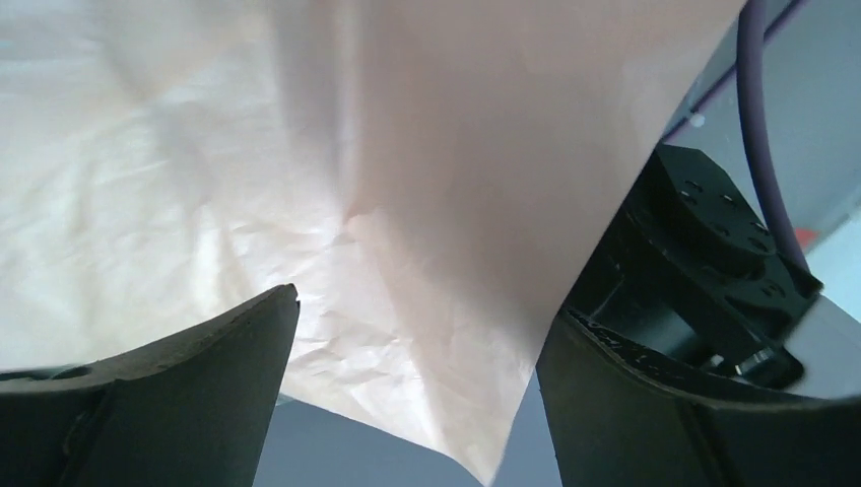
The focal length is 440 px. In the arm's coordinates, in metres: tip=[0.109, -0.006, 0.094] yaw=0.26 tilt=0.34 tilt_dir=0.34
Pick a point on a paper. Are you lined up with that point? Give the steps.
Paper: pixel (381, 152)
Going straight down, the gripper lands at: (352, 142)
Offset right in the picture: about 0.011 m
Offset up in the picture: about -0.005 m
Picture right, in the arm's axes = (cos(yaw), sin(yaw)) = (cos(0.26), sin(0.26)) = (0.966, 0.257)
Picture up, in the arm's axes = (-sin(yaw), cos(yaw)) = (-0.257, 0.966)
Move = offset right * picture right + offset up * picture up = 0.011 * (0.966, 0.257) + (-0.005) * (-0.257, 0.966) = (0.012, -0.002) m
New position = tip + move = (0.109, -0.006) + (0.012, -0.002) = (0.121, -0.008) m
Distance to move = sqrt(0.012^2 + (-0.002)^2) = 0.012 m
Lined up (within 0.02 m)? 0.012 < 0.02, so yes
